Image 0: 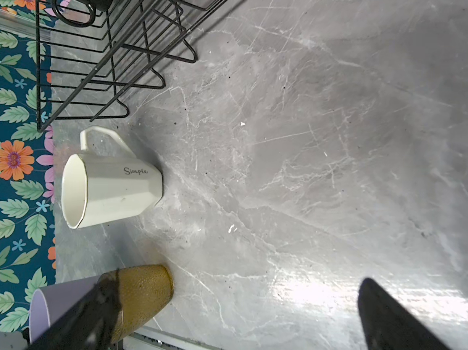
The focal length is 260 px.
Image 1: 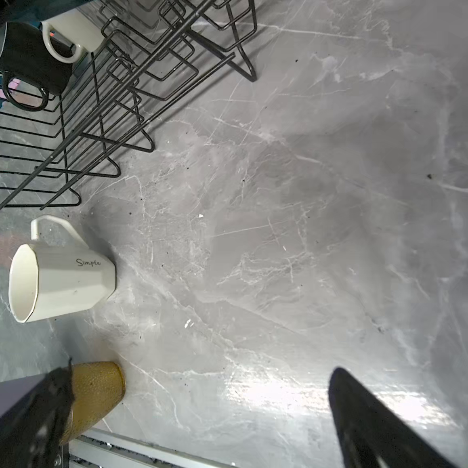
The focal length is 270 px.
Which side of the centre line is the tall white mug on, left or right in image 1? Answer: Left.
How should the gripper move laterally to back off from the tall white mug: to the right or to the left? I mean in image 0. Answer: Right.
